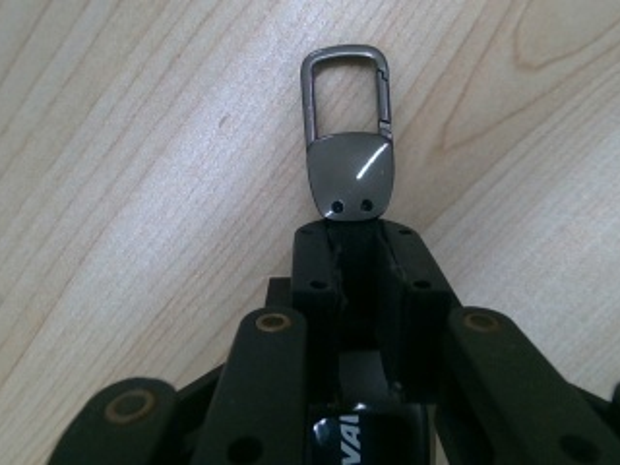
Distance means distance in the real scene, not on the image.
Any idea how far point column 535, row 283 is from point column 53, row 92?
14.2 centimeters
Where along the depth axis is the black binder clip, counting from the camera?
This image doesn't seem to have a black binder clip in it.
